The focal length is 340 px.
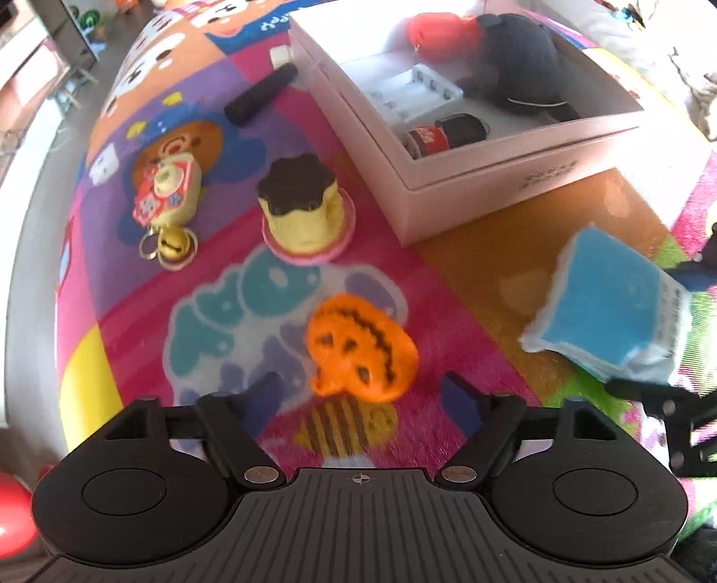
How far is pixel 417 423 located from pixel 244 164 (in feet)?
0.655

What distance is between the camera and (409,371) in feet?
0.475

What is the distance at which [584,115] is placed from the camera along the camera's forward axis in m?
0.188

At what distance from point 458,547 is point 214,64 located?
0.381 m

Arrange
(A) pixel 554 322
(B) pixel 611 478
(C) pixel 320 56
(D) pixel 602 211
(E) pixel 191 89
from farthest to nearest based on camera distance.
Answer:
(E) pixel 191 89, (D) pixel 602 211, (C) pixel 320 56, (A) pixel 554 322, (B) pixel 611 478

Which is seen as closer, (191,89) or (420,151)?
(420,151)

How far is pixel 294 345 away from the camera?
171 mm

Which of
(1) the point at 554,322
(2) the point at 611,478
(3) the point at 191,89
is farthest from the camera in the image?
(3) the point at 191,89

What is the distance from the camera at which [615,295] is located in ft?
0.423

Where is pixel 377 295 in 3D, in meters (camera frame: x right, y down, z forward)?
(0.010, 0.000, 0.178)

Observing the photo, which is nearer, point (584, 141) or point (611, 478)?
point (611, 478)

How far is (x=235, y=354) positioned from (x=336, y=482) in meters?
0.126

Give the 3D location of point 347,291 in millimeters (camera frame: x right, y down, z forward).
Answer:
(-6, -2, 180)

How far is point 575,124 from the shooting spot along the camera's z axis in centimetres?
13.1

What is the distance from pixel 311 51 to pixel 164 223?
14.8cm

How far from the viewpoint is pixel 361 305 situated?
15.1 cm

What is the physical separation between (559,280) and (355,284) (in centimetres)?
10.7

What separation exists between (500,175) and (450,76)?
14.2 centimetres

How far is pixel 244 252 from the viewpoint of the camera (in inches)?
7.51

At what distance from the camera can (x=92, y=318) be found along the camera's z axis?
0.178 m

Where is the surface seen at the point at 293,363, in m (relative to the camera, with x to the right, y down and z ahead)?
(-0.034, 0.035, 0.168)

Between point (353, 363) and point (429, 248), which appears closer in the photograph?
point (353, 363)

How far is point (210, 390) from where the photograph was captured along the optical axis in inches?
6.38
